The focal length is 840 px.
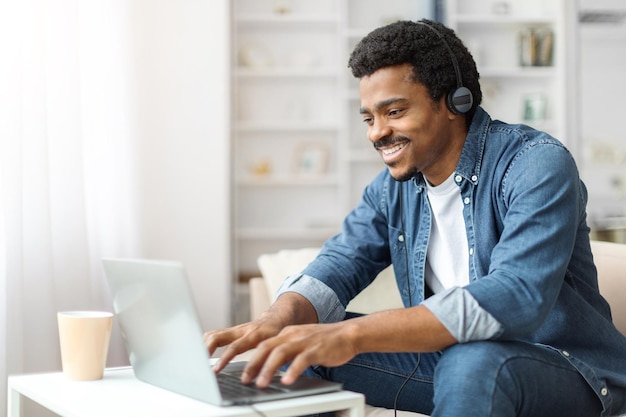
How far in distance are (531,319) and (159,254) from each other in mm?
1948

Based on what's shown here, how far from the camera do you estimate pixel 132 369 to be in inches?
53.3

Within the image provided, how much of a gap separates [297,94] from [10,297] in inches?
86.1

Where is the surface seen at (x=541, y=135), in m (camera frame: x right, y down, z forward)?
(0.40, -0.13, 1.46)

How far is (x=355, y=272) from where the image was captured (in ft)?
5.50

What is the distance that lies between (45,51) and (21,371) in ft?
2.89

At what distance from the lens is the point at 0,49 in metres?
2.14

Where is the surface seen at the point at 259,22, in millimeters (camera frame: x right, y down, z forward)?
(-254, -883, 3980)

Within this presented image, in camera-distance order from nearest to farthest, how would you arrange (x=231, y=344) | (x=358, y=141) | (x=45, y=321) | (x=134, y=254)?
(x=231, y=344) → (x=45, y=321) → (x=134, y=254) → (x=358, y=141)

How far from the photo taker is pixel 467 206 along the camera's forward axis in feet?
5.01

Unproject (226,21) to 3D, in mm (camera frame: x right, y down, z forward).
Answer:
(-310, -671, 3008)

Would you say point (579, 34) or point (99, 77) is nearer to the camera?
point (99, 77)

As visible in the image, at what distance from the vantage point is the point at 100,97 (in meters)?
2.63

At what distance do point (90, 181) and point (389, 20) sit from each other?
6.20 feet

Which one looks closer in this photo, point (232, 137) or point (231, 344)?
point (231, 344)

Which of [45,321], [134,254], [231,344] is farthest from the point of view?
[134,254]

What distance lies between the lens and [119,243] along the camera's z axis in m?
2.70

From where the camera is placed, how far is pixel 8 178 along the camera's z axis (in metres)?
2.14

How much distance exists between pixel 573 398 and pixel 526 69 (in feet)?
10.6

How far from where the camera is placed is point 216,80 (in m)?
3.01

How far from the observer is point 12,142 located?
2133 millimetres

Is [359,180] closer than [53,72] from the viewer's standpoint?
No

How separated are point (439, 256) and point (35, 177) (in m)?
1.20
